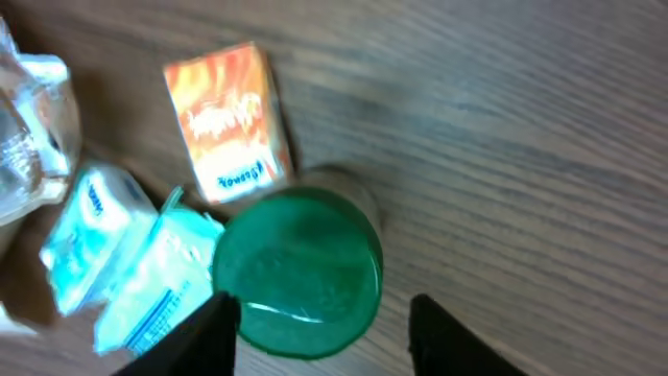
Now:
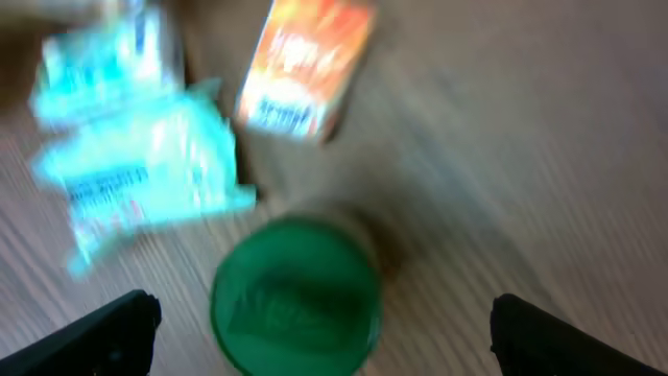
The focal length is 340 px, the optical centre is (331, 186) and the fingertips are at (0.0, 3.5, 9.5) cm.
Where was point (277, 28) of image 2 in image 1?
[188, 117]
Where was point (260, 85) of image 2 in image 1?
[209, 171]
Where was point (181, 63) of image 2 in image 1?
[140, 193]
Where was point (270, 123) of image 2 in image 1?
[239, 191]
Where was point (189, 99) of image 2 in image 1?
[167, 218]
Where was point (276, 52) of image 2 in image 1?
[201, 136]
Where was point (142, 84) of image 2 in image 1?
[120, 234]
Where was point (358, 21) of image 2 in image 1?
[245, 58]
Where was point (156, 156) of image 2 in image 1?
[172, 278]
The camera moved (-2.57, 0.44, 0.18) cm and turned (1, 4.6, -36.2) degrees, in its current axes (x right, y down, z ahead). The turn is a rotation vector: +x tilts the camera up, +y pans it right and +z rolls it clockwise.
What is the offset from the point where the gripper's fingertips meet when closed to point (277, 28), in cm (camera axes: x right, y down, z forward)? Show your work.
Same point in image 1: (188, 117)
Lens distortion: small
Without the rotation = (188, 117) rotated by (-1, -4.6, 36.2) degrees = (227, 40)
Disparity in x = 227 − 277 = -50 px
Pixels from centre = 227 − 331 = -104 px
Depth = (focal length × move right − pixels from centre × move ahead) / disparity = (340 × (-2.57) − (-104) × 0.18) / (-50) = (-873.8 − (-18.72)) / (-50) = -855.08 / (-50) = 17.1 cm
Right of the camera = (x − centre x) × depth / focal length = (277 − 331) × 17.1 / 340 = -2.7 cm
Down from the camera = (y − centre y) × depth / focal length = (28 − 186) × 17.1 / 340 = -7.9 cm
From the fingertips = (right, down, depth) − fingertips = (-2.7, -7.9, 17.1) − (0.0, 3.5, 9.5) = (-2.7, -11.4, 7.6) cm
If I closed now, would that point be between the fingertips? no
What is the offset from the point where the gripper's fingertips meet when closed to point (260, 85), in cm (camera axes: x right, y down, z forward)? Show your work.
Same point in image 1: (209, 171)
Lens distortion: small
Without the rotation = (209, 171) rotated by (-1, -4.6, 36.2) degrees = (211, 97)
Disparity in x = 211 − 260 = -49 px
Pixels from centre = 211 − 331 = -120 px
Depth = (focal length × move right − pixels from centre × move ahead) / disparity = (340 × (-2.57) − (-120) × 0.18) / (-49) = (-873.8 − (-21.6)) / (-49) = -852.2 / (-49) = 17.4 cm
Right of the camera = (x − centre x) × depth / focal length = (260 − 331) × 17.4 / 340 = -3.6 cm
Down from the camera = (y − centre y) × depth / focal length = (85 − 186) × 17.4 / 340 = -5.2 cm
From the fingertips = (right, down, depth) − fingertips = (-3.6, -5.2, 17.4) − (0.0, 3.5, 9.5) = (-3.6, -8.7, 7.9) cm
If I closed now, would that point be between the fingertips? no
